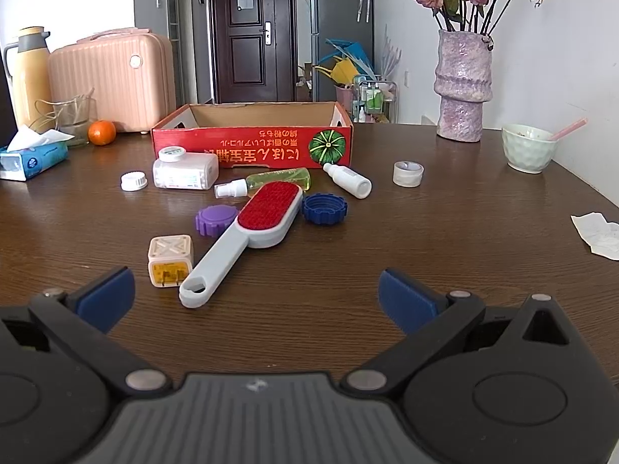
Input: Which statement about distance from the camera is true: the flower vase is nearer or the cream plug cube at pixel 168,253 is nearer?
Output: The cream plug cube is nearer.
Input: If the white lid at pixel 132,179 and the flower vase got mixed up and traded places, where would the white lid sit relative to the flower vase afterward, left or right?
Output: Right.
Input: To slide the flower vase away from the cream plug cube at pixel 168,253, which way do I push it, right or left, from the camera's view?
Output: Right.
Input: Suppose the picture is rotated 270 degrees counterclockwise. Is the white jar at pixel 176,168 then in the top or bottom half?
Output: Top.
Input: Someone says the flower vase is farther from the camera than the purple cap at pixel 213,221. Are they right?
Output: Yes.
Input: Scanning the photo from top to bottom, do you reach the purple cap at pixel 213,221 before the flower vase?
Output: No.
